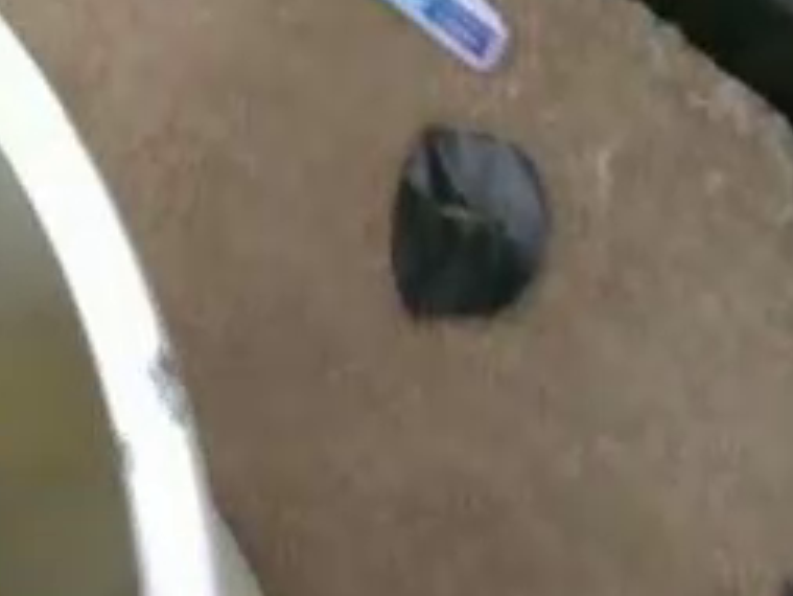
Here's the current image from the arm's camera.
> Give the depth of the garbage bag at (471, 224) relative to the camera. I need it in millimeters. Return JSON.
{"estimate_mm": 428}
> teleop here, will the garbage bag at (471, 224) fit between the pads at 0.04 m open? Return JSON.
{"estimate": false}
